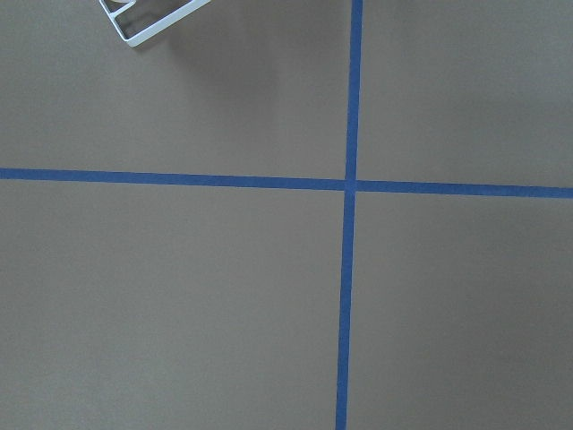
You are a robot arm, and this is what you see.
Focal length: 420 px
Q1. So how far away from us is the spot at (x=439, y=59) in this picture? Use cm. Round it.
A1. Roughly 37 centimetres.

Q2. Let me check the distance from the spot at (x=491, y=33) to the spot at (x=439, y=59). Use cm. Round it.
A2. The distance is about 5 centimetres.

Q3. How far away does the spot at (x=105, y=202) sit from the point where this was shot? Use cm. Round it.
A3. 38 centimetres or so.

